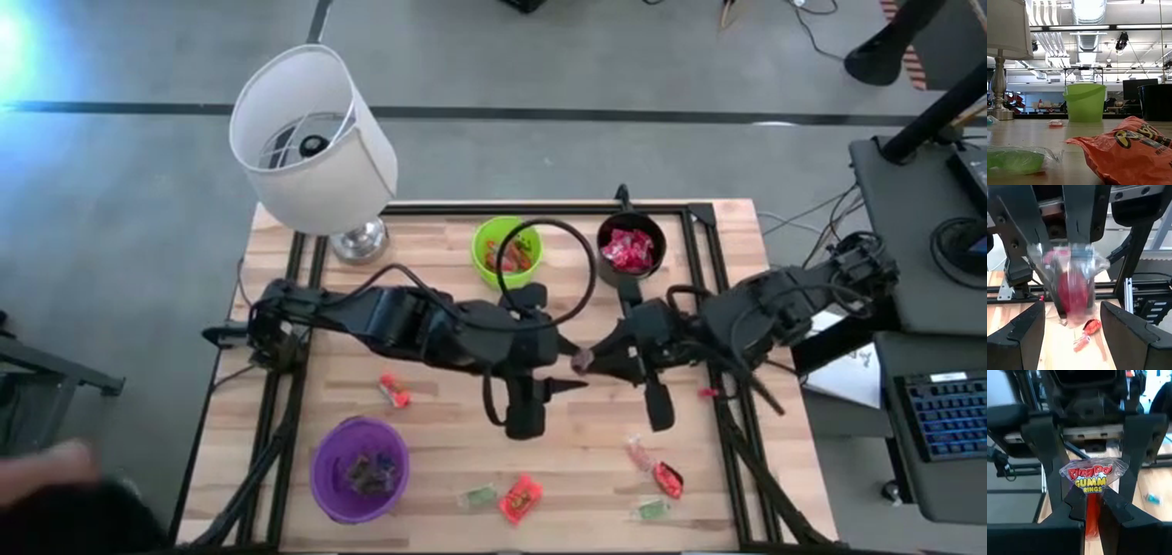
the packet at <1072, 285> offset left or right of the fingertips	0.4 centimetres left
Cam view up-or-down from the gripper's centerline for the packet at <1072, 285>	up
